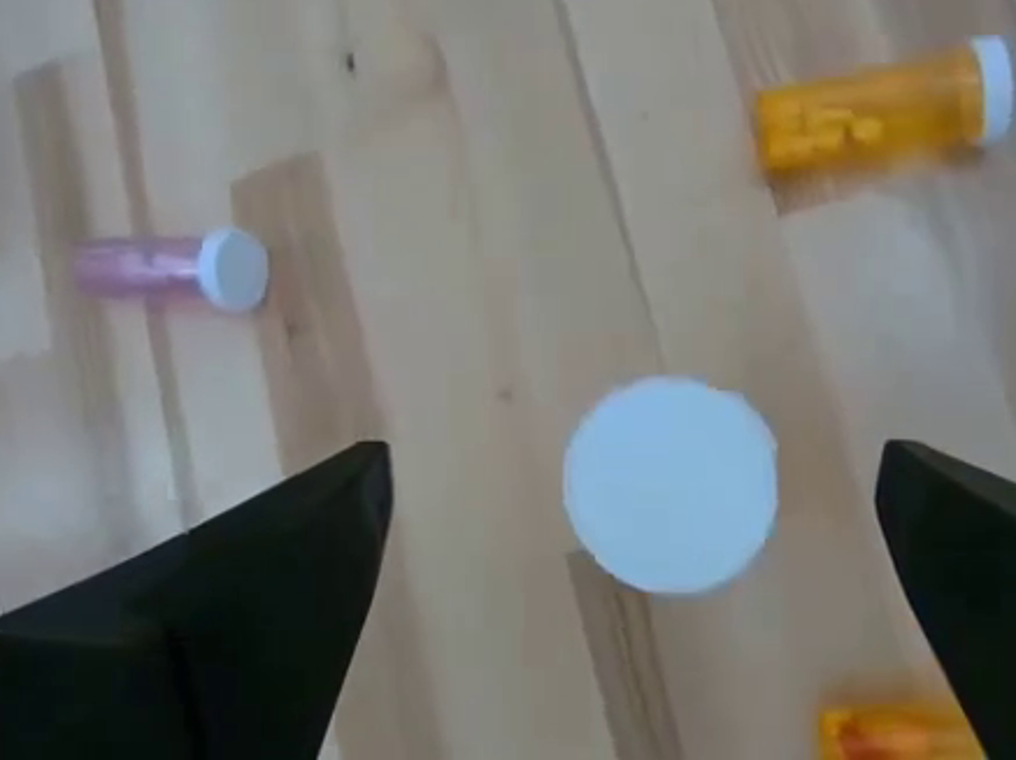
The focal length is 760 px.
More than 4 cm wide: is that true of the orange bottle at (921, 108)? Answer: no
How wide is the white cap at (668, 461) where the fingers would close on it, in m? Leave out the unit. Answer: 0.042
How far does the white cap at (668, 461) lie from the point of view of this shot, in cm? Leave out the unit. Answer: 15.3
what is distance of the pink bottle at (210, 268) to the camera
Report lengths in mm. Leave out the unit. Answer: 237
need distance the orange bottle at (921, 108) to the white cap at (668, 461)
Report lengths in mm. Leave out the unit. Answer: 117
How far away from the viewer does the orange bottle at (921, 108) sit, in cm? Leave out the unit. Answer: 19.3
